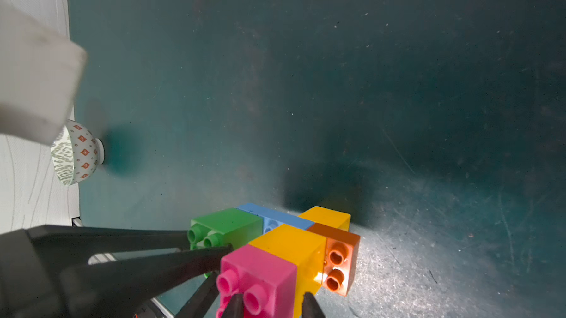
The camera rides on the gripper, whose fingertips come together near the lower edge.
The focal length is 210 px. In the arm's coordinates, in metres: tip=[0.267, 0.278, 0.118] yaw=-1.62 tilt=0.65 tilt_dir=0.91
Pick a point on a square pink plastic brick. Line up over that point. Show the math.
Square pink plastic brick: at (264, 262)
Spot straight below the gripper: (268, 307)
Error right in the picture: about -0.005 m
Error up in the picture: about 0.017 m
Picture right, in the arm's axes = (cos(yaw), sin(yaw)) = (cos(-1.62), sin(-1.62)) = (-0.049, -0.999)
Picture up, in the arm's axes = (-sin(yaw), cos(yaw)) = (0.999, -0.049)
Move = error right * picture right + error up * picture up = -0.005 * (-0.049, -0.999) + 0.017 * (0.999, -0.049) = (0.017, 0.004) m
New position = tip + move = (0.267, 0.278) + (0.017, 0.004) = (0.284, 0.282) m
Distance to move = sqrt(0.017^2 + 0.004^2) = 0.017 m
Lined up already (within 0.02 m)? 0.017 < 0.02, so yes
